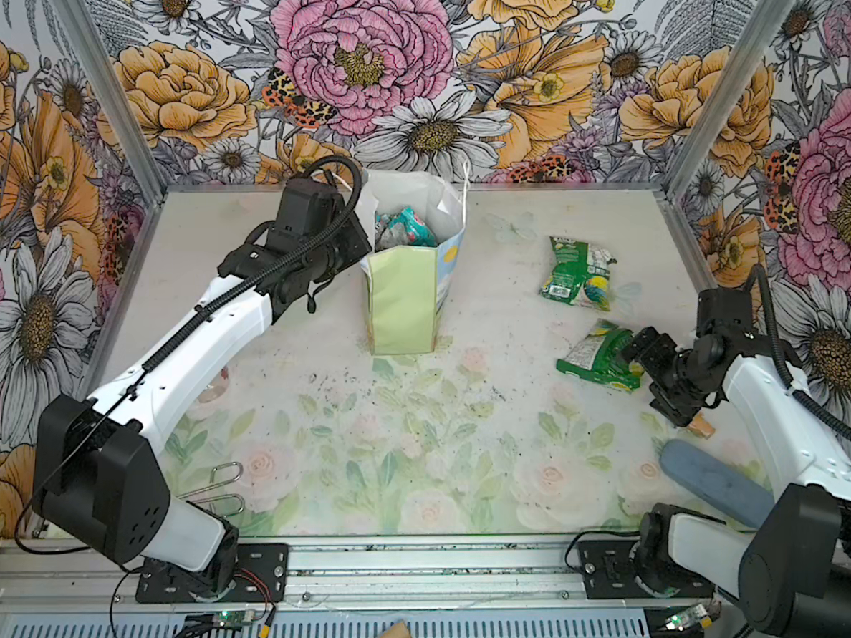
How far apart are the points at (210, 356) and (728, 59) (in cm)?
106.0
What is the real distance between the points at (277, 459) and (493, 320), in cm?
44.8
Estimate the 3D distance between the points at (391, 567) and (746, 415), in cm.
51.0
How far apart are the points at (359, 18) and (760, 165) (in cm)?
77.8
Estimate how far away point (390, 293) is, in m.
0.835
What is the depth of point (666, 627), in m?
0.727
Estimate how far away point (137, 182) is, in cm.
121.2
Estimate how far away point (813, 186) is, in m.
0.873
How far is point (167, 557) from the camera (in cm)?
56.2
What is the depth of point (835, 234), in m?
0.831
